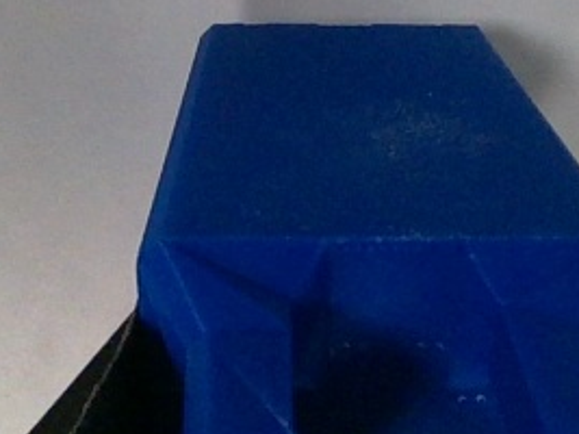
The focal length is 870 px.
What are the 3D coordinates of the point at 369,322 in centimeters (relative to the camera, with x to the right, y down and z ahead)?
(0.7, 0.9, 7.7)

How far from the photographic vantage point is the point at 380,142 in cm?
9.4

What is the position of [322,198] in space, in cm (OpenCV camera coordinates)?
(0.3, -0.2, 8.1)

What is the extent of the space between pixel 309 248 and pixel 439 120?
0.033 meters

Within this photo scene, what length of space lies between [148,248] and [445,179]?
0.098 ft

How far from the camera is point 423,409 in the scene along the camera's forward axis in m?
0.081

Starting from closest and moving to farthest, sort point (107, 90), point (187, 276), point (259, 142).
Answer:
point (187, 276), point (259, 142), point (107, 90)

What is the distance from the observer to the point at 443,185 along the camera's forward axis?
0.275 feet

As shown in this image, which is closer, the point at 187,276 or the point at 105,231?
the point at 187,276

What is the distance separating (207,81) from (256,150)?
0.079ft

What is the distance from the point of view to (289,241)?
7.4cm

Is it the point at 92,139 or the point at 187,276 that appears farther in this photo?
the point at 92,139

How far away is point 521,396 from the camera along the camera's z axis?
7.1 cm

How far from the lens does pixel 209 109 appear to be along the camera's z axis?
0.103m

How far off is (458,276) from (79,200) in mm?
104

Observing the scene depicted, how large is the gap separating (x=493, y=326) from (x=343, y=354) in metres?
0.013

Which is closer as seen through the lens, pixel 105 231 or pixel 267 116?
pixel 267 116

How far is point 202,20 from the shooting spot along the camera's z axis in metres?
0.148

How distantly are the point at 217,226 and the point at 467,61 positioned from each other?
0.185ft

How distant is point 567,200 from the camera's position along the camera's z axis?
8.1 cm

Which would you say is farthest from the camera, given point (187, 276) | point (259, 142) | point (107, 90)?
point (107, 90)

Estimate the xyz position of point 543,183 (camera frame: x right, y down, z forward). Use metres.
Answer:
(0.025, -0.003, 0.085)

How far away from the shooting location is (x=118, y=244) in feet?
0.551
